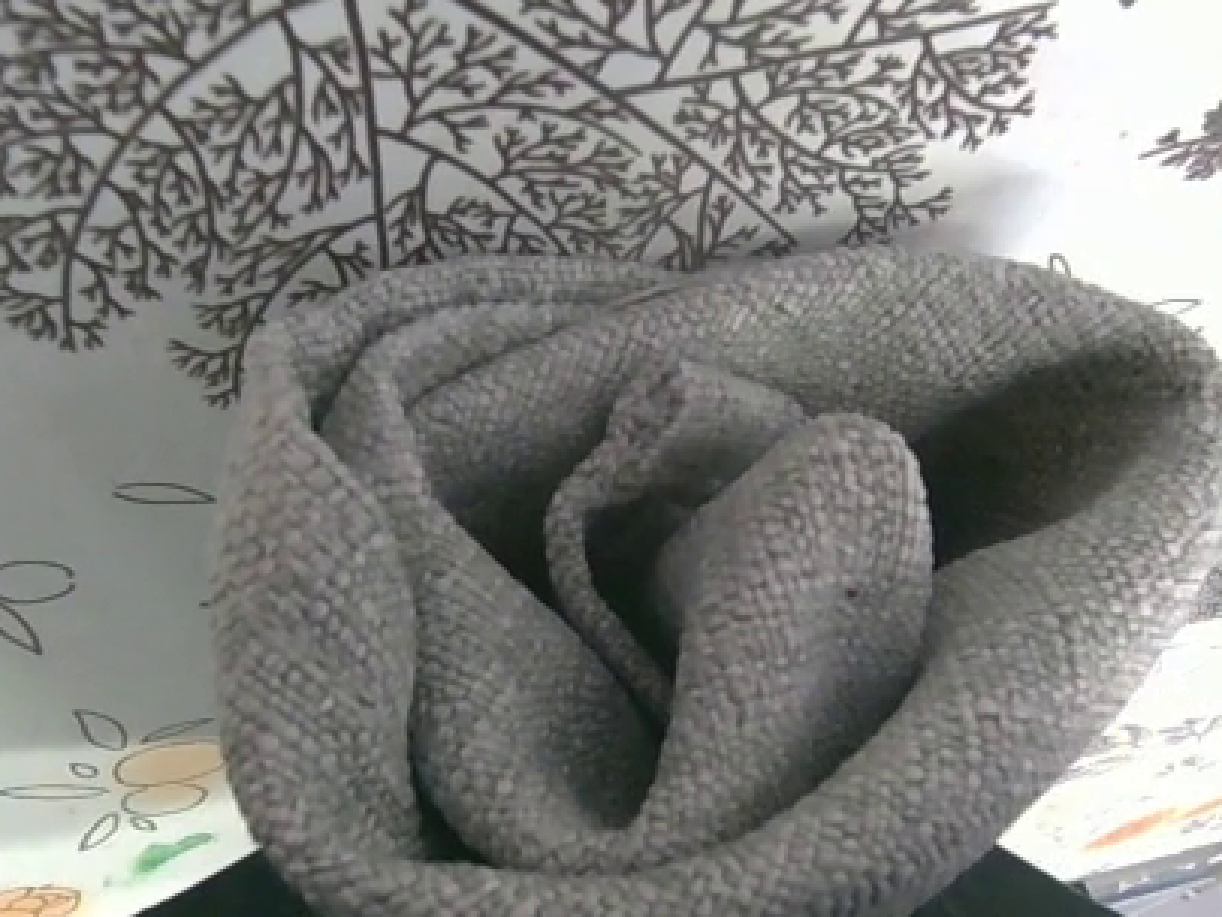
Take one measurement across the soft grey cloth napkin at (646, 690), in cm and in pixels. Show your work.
Actual size ≈ 5.9 cm
Edge pixels: (220, 701), (1134, 679)
Size in pixels = √((1134 − 220)² + (701 − 679)²) = 914 px
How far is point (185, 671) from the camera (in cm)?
11.6
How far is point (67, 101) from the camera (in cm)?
6.2
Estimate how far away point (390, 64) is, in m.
0.067
